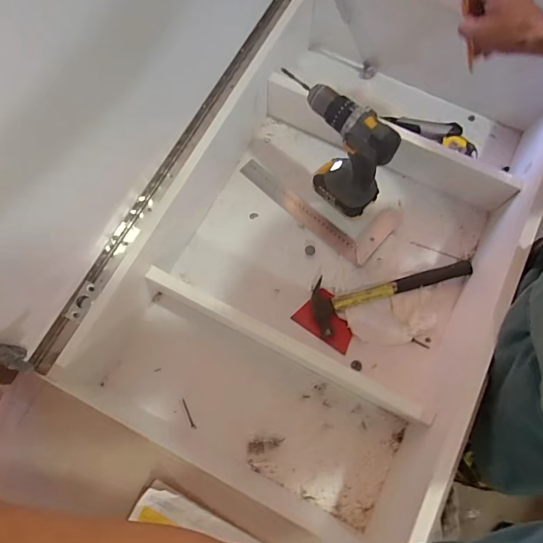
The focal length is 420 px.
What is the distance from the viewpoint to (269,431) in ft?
2.270

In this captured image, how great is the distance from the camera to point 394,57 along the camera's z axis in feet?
2.715

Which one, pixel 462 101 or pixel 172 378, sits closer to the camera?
pixel 172 378

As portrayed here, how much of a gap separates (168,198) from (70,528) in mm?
485

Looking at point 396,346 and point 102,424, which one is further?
point 396,346

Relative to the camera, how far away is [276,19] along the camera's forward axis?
0.752m

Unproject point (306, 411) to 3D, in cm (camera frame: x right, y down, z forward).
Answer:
(5.8, 23.3, 70.0)

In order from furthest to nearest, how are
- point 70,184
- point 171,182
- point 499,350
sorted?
point 171,182
point 499,350
point 70,184

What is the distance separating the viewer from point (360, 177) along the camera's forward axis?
27.29 inches

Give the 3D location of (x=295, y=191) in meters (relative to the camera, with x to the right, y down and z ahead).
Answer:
(0.046, -0.156, 0.813)

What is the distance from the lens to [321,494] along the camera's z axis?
66.5cm

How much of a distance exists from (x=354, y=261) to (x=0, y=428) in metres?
0.588

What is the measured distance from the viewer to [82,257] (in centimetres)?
57.1

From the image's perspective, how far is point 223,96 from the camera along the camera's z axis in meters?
0.703

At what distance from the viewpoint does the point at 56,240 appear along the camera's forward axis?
1.695ft

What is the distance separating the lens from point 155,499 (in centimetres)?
49.5

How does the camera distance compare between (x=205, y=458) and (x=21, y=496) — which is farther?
(x=205, y=458)

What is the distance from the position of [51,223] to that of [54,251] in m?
0.042

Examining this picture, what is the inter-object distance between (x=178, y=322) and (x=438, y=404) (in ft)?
1.461

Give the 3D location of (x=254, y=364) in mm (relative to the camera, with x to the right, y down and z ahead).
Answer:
(-29, 162, 731)

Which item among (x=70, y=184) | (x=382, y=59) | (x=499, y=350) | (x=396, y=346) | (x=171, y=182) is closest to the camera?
(x=70, y=184)

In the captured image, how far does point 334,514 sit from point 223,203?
56.3cm

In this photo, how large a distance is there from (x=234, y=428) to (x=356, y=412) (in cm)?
20.6
